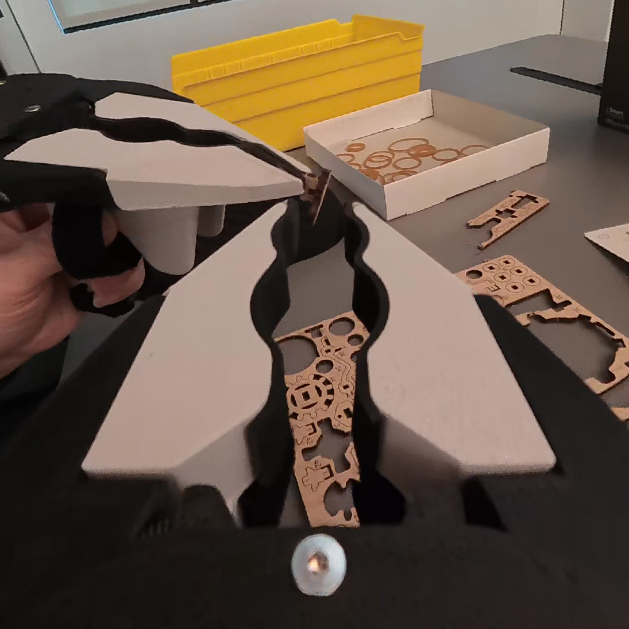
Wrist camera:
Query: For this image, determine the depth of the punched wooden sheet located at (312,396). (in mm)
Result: 254 millimeters
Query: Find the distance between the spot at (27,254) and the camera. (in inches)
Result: 7.4 inches
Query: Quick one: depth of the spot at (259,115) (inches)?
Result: 19.1 inches
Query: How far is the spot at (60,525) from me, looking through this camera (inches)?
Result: 2.5 inches
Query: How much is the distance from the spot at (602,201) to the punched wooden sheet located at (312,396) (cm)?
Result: 27.2 centimeters
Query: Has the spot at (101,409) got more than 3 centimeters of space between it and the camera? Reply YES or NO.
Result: YES
